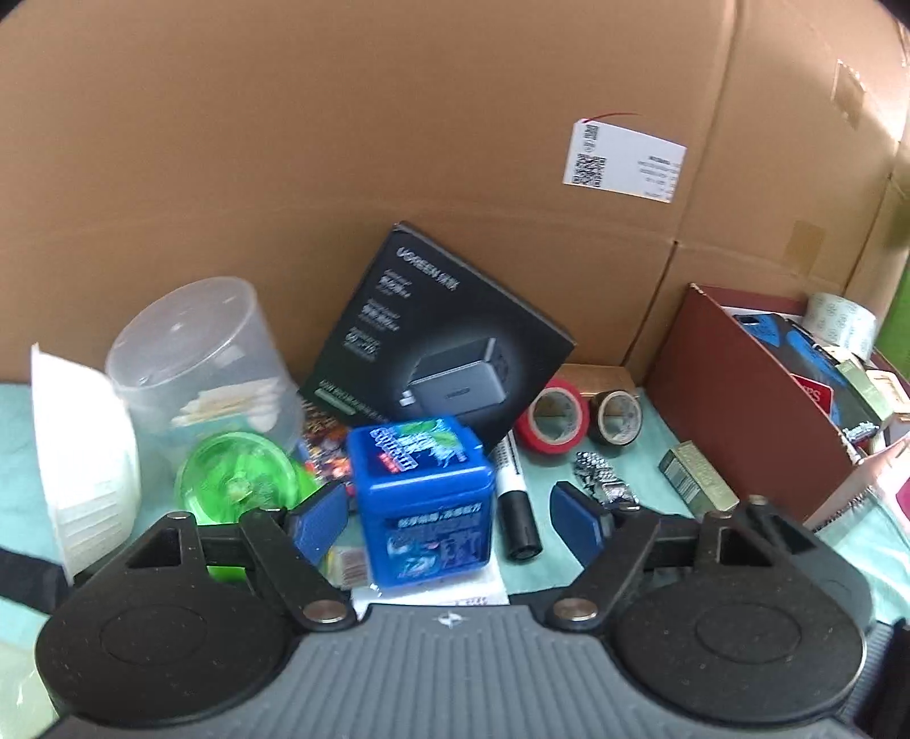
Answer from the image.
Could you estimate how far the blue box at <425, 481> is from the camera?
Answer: 14.9cm
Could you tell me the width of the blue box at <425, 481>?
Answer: 5.2cm
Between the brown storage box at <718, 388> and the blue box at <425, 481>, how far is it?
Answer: 21.8cm
